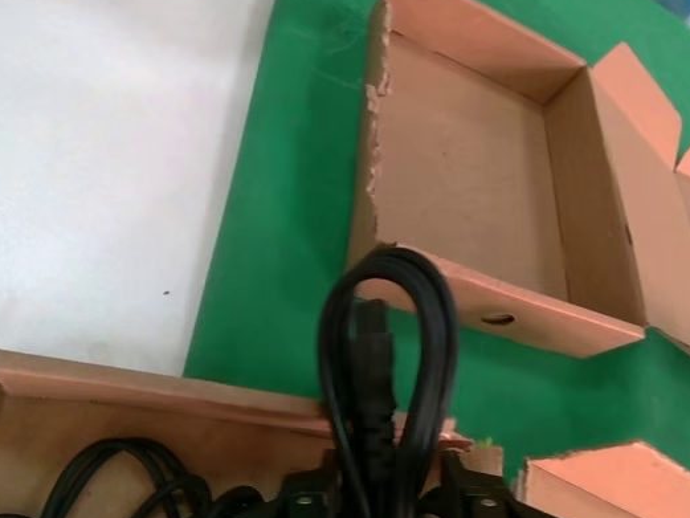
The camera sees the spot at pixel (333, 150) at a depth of 13 inches.
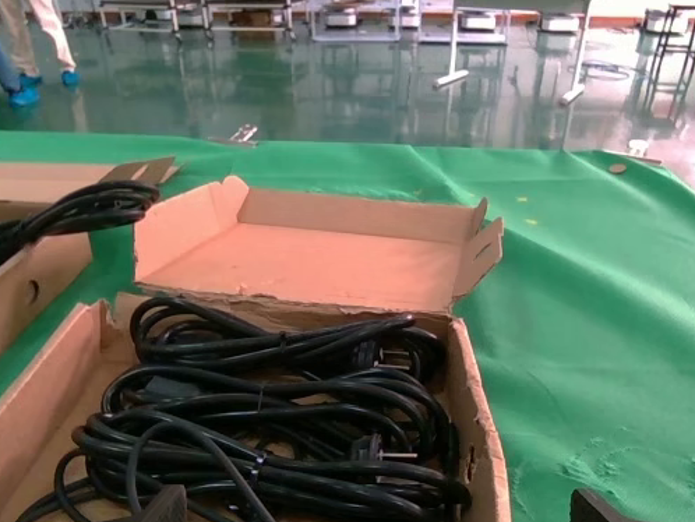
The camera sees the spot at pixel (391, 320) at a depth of 13 inches.
